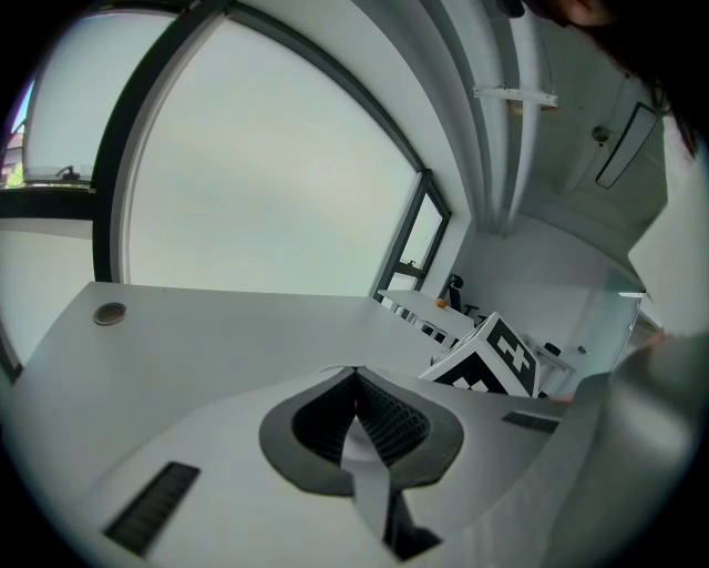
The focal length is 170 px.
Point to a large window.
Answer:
(256, 168)

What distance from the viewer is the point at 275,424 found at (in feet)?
0.161
